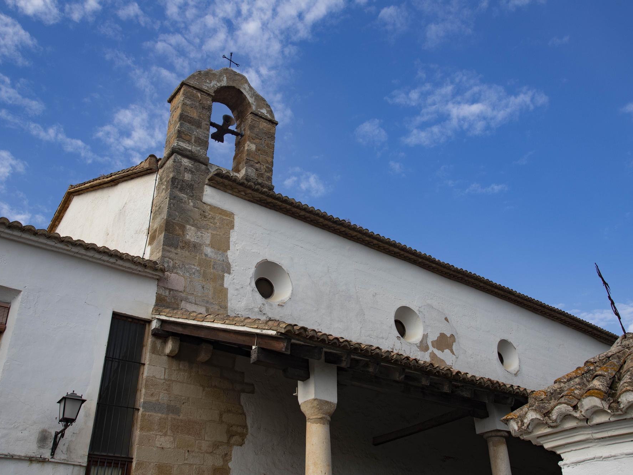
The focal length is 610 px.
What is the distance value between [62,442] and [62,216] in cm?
659

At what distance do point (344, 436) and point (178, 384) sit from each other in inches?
125

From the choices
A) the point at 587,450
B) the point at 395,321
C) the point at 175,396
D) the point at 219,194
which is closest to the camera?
the point at 587,450

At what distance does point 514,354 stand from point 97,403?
8687 mm

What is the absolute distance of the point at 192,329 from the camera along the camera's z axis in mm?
7182

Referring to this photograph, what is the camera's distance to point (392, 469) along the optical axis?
9.86m

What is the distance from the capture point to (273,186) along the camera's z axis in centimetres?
1024

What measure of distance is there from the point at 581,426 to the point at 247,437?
16.1 ft

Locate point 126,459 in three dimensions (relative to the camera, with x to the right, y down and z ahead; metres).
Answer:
(-2.13, 2.48, 6.82)

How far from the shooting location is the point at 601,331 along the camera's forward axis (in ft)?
48.8

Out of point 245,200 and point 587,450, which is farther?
point 245,200

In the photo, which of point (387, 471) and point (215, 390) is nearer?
point (215, 390)

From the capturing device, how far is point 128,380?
7.22 metres

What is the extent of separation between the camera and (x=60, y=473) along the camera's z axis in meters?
6.30

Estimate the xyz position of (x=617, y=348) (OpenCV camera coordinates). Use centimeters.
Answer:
(241, 89, 486)

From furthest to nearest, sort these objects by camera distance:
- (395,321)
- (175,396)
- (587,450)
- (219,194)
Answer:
1. (395,321)
2. (219,194)
3. (175,396)
4. (587,450)

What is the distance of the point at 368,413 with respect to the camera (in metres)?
9.95

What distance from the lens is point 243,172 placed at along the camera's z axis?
10.1m

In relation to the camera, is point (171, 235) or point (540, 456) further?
point (540, 456)

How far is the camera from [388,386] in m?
8.07

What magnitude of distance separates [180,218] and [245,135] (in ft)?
8.49

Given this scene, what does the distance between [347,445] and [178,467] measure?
3181 millimetres

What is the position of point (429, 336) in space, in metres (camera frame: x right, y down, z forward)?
(2.03, 1.77, 10.91)
